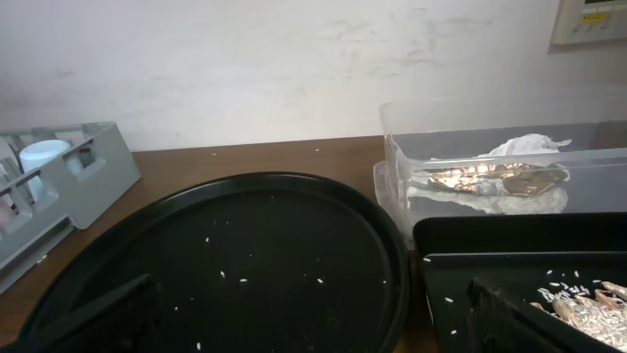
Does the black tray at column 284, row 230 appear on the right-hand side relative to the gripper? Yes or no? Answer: No
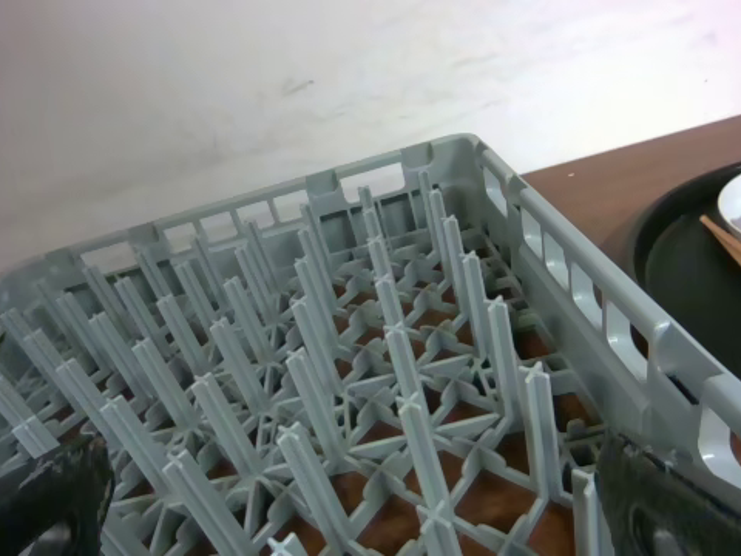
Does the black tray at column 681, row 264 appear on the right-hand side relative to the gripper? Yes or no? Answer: Yes
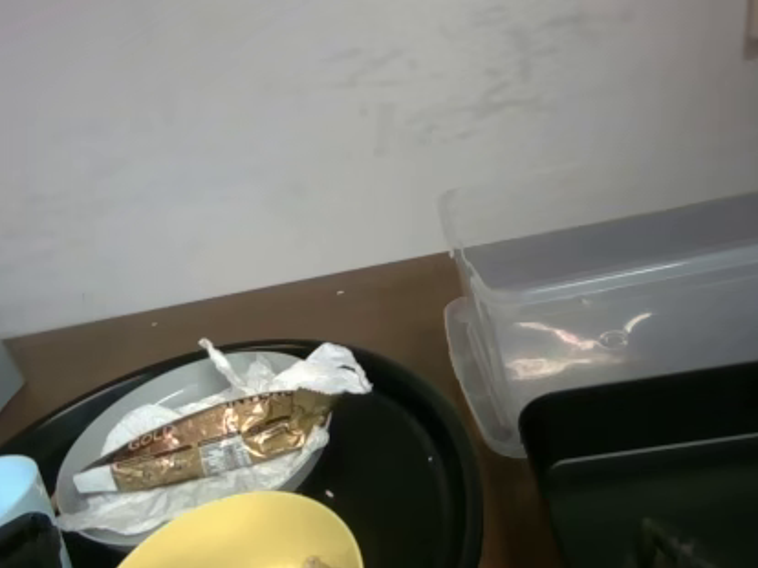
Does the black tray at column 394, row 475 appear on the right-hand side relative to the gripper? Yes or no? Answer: Yes
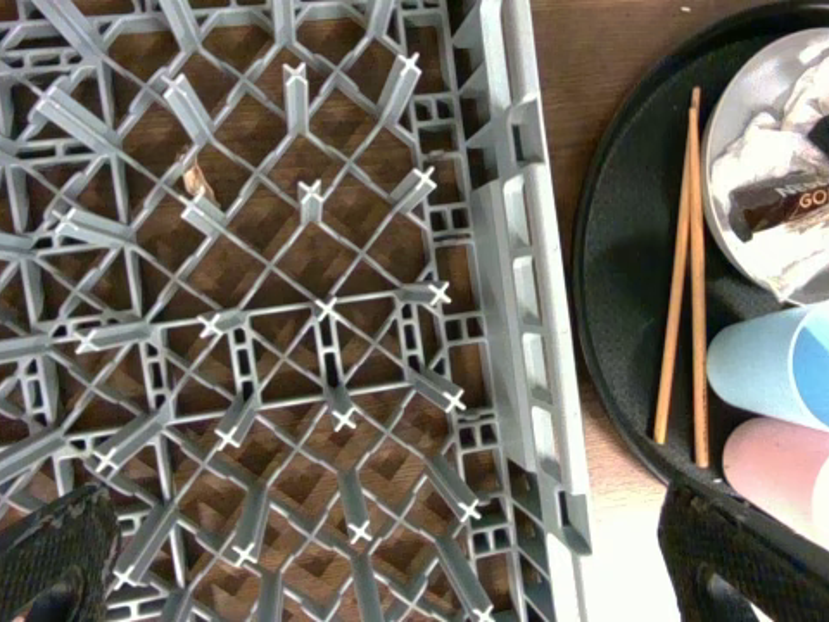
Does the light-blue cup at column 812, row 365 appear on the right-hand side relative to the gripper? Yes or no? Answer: Yes
